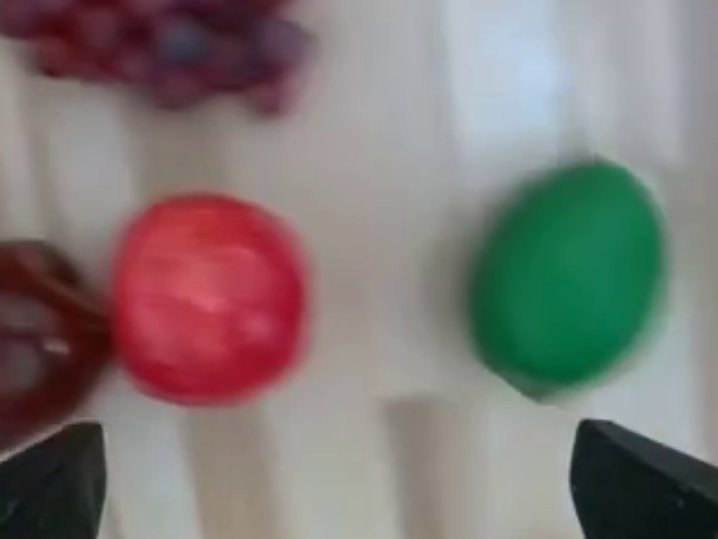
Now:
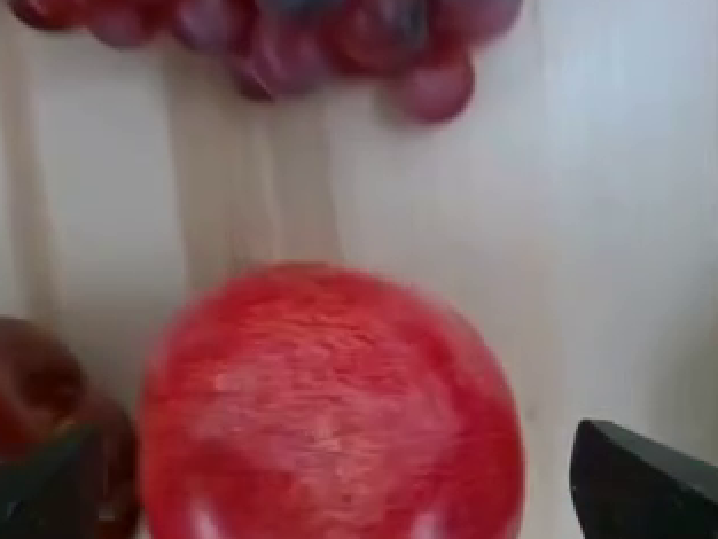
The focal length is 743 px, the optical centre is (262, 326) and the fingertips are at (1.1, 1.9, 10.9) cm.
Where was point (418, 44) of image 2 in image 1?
[250, 74]
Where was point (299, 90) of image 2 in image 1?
[191, 102]
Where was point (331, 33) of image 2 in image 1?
[201, 71]
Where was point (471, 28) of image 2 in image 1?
[279, 64]
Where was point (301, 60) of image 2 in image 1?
[186, 87]
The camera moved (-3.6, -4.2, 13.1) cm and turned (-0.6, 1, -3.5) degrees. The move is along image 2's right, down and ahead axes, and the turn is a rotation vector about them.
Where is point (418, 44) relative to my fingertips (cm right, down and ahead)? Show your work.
In image 1: (250, 74)
Lens distortion: small
Without the rotation = (250, 74) rotated by (0.6, -1, 3.5) degrees = (253, 65)
Parallax in x = 253 - 418 = -165 px
Pixels from centre = 253 - 262 = -9 px
Depth = (focal length * move right - pixels from centre * move ahead) / parallax = (743 * (-3.6) - (-9) * 13.1) / (-165) = (-2674.8 - (-117.9)) / (-165) = -2556.9 / (-165) = 15.5 cm
Right of the camera = (x - centre x) * depth / focal length = (418 - 262) * 15.5 / 743 = 3.3 cm
Down from the camera = (y - centre y) * depth / focal length = (44 - 326) * 15.5 / 743 = -5.9 cm
From the fingertips = (right, down, depth) - fingertips = (3.3, -5.9, 15.5) - (1.1, 1.9, 10.9) = (2.2, -7.8, 4.6) cm
Between the fingers? no
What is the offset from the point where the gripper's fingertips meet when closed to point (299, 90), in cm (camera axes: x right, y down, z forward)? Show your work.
In image 1: (191, 102)
Lens distortion: small
Without the rotation = (191, 102) rotated by (0.6, -1, 3.5) degrees = (192, 89)
Parallax in x = 192 - 299 = -107 px
Pixels from centre = 192 - 262 = -70 px
Depth = (focal length * move right - pixels from centre * move ahead) / parallax = (743 * (-3.6) - (-70) * 13.1) / (-107) = (-2674.8 - (-917)) / (-107) = -1757.8 / (-107) = 16.4 cm
Right of the camera = (x - centre x) * depth / focal length = (299 - 262) * 16.4 / 743 = 0.8 cm
Down from the camera = (y - centre y) * depth / focal length = (90 - 326) * 16.4 / 743 = -5.2 cm
From the fingertips = (right, down, depth) - fingertips = (0.8, -5.2, 16.4) - (1.1, 1.9, 10.9) = (-0.3, -7.1, 5.5) cm
Between the fingers? no
